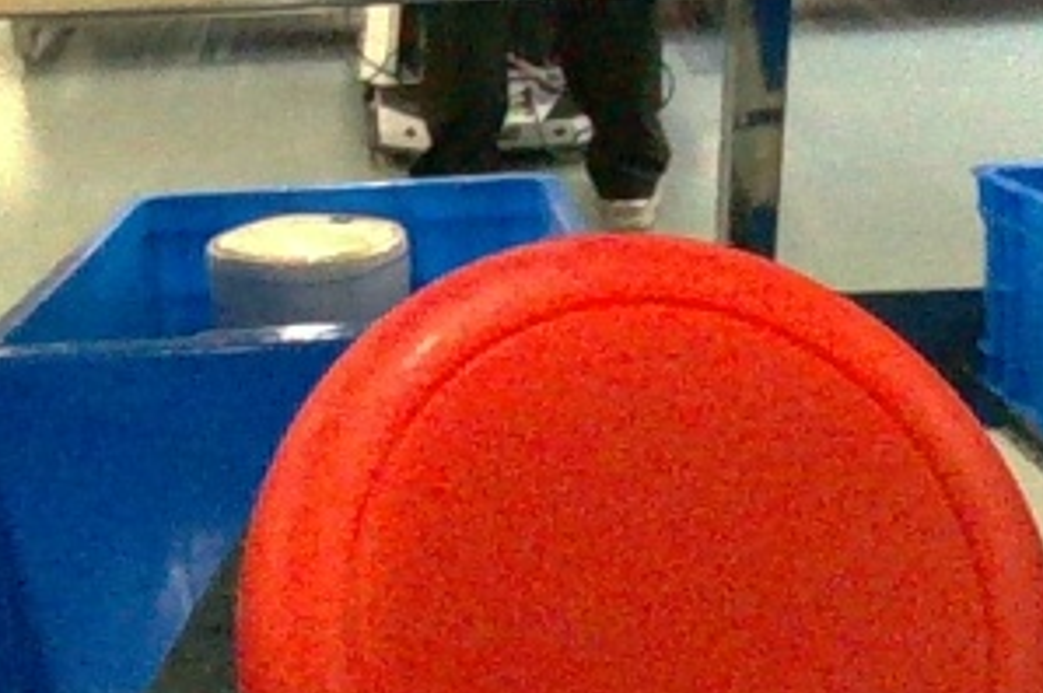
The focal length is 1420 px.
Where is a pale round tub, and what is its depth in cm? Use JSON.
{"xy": [313, 260], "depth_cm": 95.5}
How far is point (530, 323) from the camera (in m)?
0.067
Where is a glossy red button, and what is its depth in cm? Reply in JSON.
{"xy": [656, 649], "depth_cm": 6.3}
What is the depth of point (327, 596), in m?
0.063
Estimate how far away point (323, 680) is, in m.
0.061
